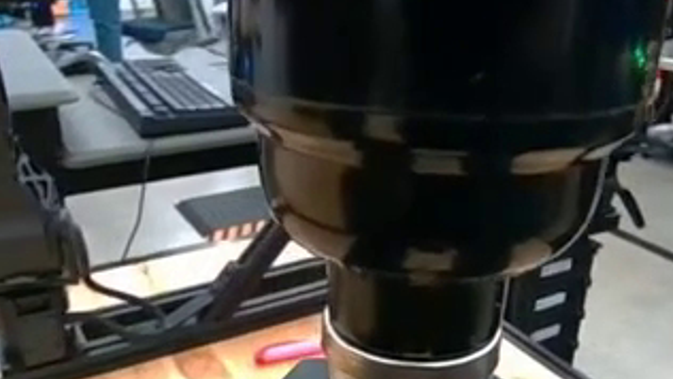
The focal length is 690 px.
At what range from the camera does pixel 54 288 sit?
0.456 metres

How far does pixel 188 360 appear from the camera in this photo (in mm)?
489

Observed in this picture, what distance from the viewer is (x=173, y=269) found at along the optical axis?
599 mm

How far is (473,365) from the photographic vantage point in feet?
0.239

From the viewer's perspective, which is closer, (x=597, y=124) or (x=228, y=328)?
(x=597, y=124)

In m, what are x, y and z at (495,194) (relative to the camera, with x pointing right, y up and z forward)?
(0.014, -0.001, 0.062)

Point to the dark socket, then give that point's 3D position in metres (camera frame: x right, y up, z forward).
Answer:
[418,120], at (0.007, 0.006, 0.058)

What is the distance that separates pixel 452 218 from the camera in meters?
0.062

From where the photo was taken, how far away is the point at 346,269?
0.069 meters

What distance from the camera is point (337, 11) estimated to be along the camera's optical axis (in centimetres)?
5.8

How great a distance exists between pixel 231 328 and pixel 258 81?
0.476m

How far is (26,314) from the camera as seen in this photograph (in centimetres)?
45.2

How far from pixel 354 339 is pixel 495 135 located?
2.8 cm

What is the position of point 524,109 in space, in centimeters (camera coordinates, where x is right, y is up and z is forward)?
(1.5, 0.6, 5.7)

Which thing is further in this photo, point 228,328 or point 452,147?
point 228,328
